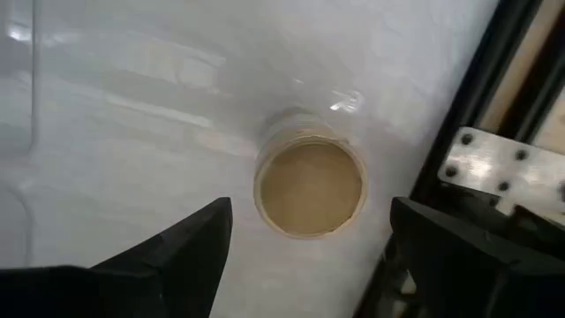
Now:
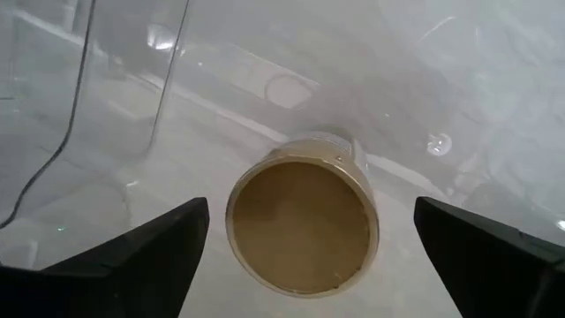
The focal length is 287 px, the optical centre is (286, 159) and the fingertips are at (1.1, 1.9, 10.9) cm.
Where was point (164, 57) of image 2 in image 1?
[26, 49]
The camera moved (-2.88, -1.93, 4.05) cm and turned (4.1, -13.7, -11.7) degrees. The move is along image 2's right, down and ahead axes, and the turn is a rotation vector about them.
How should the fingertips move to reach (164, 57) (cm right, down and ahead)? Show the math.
Match in image 1: (26, 49)
Lens distortion: small, but the point shifts too little to triangulate reliably
Depth by eye ≈ 21.8 cm
Right of the camera = (x - centre x) · depth / focal length = (164 - 286) · 21.8 / 287 = -9.3 cm
Down from the camera = (y - centre y) · depth / focal length = (57 - 159) · 21.8 / 287 = -7.7 cm
From the fingertips = (right, down, depth) - fingertips = (-9.3, -7.7, 21.8) - (1.1, 1.9, 10.9) = (-10.4, -9.6, 10.9) cm
Is that point where the fingertips would close? no
